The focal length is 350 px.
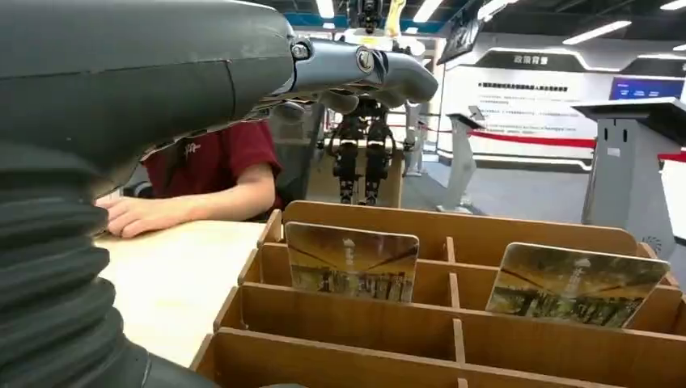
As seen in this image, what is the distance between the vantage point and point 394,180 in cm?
256.9

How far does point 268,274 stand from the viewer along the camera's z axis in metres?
0.212

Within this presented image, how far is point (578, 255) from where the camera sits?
0.459ft

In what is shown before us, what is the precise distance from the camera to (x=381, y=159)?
221.8 cm
